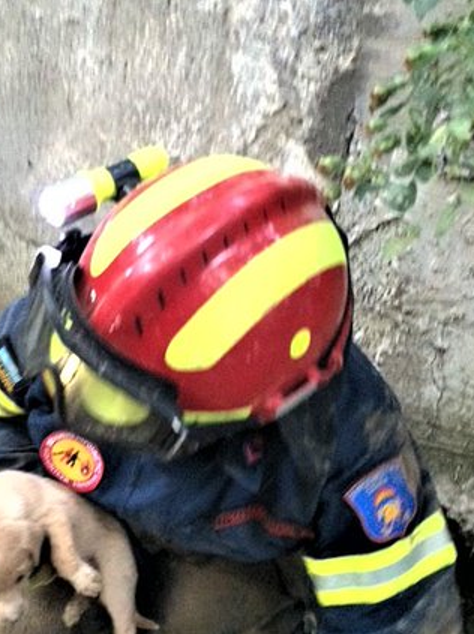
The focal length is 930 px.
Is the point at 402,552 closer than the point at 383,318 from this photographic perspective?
Yes

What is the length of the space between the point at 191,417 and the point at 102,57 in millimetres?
832

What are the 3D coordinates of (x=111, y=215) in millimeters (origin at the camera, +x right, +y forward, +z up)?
(-164, 1218, 133)

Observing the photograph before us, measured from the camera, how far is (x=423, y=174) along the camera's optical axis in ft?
4.30

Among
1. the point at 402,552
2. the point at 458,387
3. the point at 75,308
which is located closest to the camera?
the point at 75,308

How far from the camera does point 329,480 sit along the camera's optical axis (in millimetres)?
1372

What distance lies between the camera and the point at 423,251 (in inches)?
61.7

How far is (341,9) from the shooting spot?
4.80 feet

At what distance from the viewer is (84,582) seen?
55.9 inches

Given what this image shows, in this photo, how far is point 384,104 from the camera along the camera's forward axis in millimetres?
1445

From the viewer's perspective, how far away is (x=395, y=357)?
166 cm

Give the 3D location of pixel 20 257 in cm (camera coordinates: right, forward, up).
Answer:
(-46, 198, 13)

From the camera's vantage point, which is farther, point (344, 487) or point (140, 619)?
point (140, 619)

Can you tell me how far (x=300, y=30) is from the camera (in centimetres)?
150

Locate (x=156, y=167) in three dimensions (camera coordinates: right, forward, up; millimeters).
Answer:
(-122, 1422, 227)

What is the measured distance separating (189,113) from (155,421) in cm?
71

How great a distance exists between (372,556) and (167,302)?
20.6 inches

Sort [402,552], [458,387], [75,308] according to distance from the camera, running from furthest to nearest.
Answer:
[458,387] → [402,552] → [75,308]

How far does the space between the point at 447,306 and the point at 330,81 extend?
416mm

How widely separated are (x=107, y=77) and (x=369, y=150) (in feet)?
1.88

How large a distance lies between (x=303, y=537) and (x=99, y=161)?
0.81 m

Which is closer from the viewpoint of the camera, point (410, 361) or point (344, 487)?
point (344, 487)

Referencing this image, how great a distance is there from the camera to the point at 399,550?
135 centimetres
